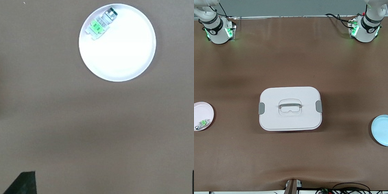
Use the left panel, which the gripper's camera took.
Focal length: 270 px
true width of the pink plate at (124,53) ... 18.5 centimetres
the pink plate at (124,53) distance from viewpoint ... 64.7 centimetres
